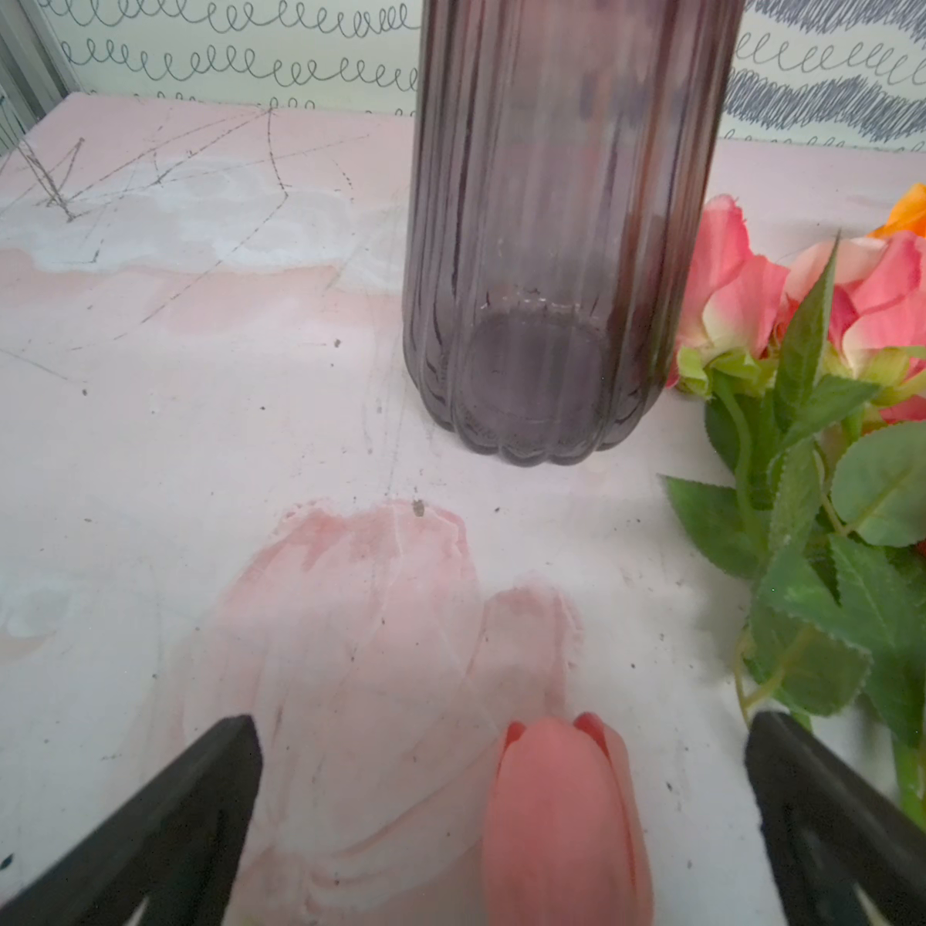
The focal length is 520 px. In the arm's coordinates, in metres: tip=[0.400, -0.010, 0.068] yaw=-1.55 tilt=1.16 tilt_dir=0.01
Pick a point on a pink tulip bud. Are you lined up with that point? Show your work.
Pink tulip bud: pixel (562, 817)
Spot straight below the gripper: (499, 775)
Offset right in the image ~ 0.013 m
Offset up in the image ~ -0.008 m
Image right, in the arm's axes = (cos(yaw), sin(yaw)) = (cos(-1.55), sin(-1.55)) = (0.021, -1.000)
Image up, in the arm's axes = (-sin(yaw), cos(yaw)) = (1.000, 0.021)
Move = offset right * image right + offset up * image up = 0.013 * (0.021, -1.000) + (-0.008) * (1.000, 0.021) = (-0.008, -0.013) m
New position = tip + move = (0.400, -0.010) + (-0.008, -0.013) = (0.392, -0.023) m
Distance to move = sqrt((-0.008)**2 + (-0.013)**2) = 0.015 m
Lined up (within 0.02 m)? 0.015 < 0.02, so yes
